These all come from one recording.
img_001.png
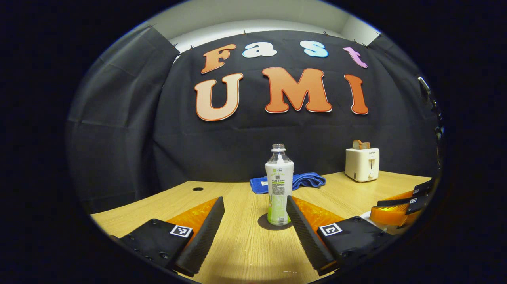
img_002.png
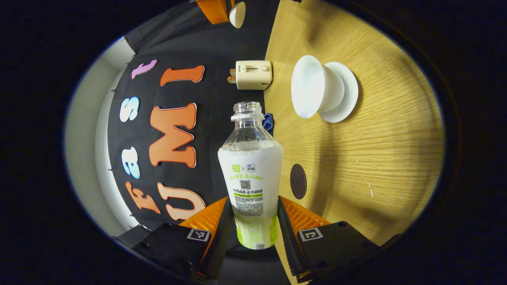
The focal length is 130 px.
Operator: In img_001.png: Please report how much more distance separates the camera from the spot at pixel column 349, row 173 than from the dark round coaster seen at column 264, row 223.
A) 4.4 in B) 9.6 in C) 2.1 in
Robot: B
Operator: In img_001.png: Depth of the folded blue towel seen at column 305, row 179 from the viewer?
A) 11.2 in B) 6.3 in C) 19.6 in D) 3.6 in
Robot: C
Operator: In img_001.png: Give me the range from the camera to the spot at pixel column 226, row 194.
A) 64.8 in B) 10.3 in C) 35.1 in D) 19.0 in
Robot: D
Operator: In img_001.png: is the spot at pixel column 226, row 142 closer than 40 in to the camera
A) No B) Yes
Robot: B
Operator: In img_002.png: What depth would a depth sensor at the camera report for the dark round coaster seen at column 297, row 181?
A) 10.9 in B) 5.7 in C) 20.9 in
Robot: A
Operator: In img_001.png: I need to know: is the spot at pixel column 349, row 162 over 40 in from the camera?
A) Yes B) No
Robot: B
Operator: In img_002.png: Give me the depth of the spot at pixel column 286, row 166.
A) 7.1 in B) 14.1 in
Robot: B
